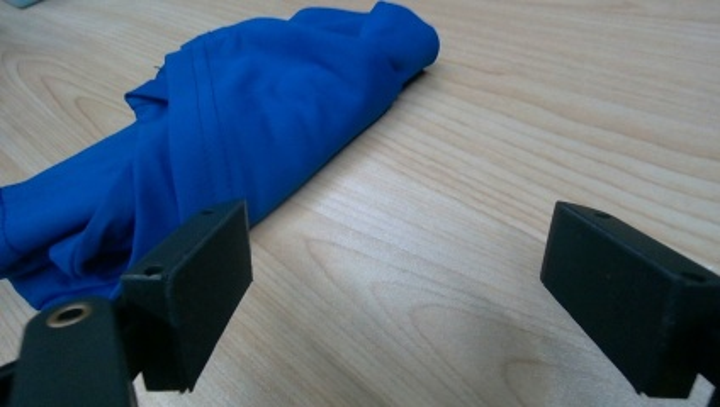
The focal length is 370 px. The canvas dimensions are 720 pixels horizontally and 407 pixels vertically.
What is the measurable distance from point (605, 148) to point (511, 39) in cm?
9.0

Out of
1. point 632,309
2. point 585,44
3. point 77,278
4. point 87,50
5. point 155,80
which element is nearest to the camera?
point 632,309

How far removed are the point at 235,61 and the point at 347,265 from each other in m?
0.105

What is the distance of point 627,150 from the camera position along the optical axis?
0.481 feet

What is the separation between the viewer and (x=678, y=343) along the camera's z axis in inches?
2.45

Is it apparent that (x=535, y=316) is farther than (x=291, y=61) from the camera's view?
No

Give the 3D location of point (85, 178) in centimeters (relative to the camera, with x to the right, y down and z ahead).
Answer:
(-9.8, -0.9, 13.1)

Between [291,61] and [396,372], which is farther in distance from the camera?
[291,61]

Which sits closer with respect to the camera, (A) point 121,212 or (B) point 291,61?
(A) point 121,212

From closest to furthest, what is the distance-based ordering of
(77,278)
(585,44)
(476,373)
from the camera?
(476,373) < (77,278) < (585,44)

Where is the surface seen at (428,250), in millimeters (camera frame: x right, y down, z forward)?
(24, 16, 129)

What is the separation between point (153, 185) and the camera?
124 millimetres

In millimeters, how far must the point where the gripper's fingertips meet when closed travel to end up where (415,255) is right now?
23

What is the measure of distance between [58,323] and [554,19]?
256mm

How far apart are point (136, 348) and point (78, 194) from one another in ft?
0.294

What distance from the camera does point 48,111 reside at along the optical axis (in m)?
0.215

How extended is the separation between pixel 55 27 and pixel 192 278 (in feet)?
1.120

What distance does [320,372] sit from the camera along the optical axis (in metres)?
0.108

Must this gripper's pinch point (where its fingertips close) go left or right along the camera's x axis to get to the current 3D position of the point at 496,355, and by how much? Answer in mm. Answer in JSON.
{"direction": "right", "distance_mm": 31}

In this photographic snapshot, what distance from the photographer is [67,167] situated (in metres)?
0.140

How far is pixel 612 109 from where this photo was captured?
0.162m

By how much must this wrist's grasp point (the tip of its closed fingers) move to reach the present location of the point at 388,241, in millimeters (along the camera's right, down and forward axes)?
(2, 7, 21)

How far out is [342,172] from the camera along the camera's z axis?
15.7 centimetres

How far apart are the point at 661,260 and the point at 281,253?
0.357 ft

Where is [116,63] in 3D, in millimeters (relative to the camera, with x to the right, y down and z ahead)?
(-161, -93, 243)

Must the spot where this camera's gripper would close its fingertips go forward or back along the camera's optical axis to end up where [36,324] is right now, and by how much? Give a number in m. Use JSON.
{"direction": "back", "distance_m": 0.057}

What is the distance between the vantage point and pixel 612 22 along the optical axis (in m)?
0.203
